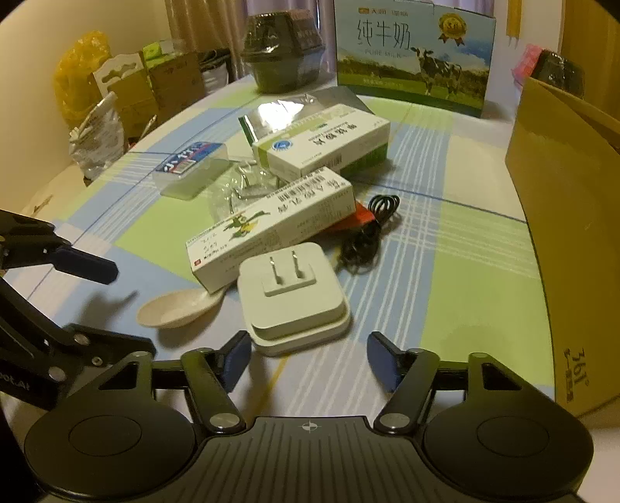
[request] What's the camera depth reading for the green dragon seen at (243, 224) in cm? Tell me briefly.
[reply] Looks like 20.0 centimeters.
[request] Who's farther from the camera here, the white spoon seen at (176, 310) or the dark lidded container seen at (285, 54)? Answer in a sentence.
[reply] The dark lidded container is further away.
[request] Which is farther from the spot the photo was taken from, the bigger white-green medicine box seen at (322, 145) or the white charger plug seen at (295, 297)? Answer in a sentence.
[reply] That's the bigger white-green medicine box.
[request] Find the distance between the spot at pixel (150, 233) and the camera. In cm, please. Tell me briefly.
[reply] Roughly 25.9 centimeters from the viewpoint.
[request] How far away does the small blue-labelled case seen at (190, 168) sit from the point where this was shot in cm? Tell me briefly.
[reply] 28.1 centimeters, roughly.
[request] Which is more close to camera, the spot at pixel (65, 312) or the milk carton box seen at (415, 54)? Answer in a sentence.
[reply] The spot at pixel (65, 312) is closest.
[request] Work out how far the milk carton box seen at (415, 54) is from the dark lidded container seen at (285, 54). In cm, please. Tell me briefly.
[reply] Roughly 22.7 centimeters.
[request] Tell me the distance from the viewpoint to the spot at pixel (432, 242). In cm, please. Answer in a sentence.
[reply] It's about 22.6 centimeters away.
